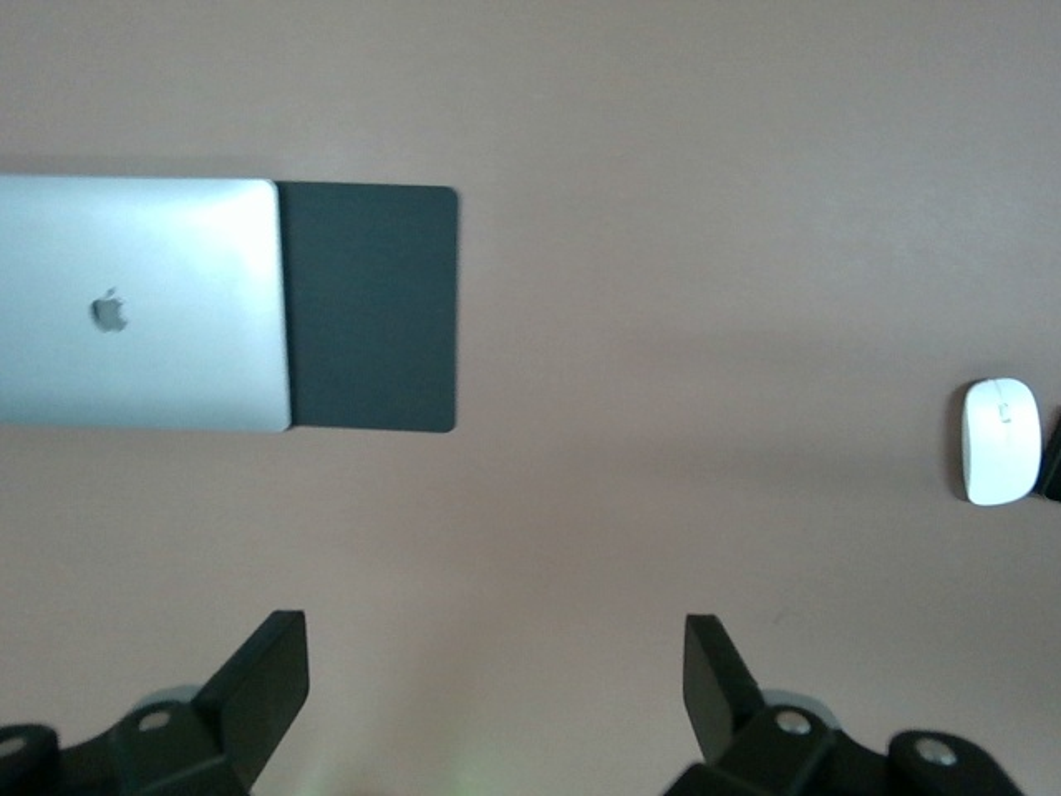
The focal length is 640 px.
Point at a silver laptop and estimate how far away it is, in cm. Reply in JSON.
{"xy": [141, 286], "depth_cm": 53.7}
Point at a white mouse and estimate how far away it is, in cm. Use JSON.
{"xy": [1000, 418], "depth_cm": 52.9}
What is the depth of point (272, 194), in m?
0.518
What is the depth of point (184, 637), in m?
0.620
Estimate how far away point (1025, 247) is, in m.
0.525
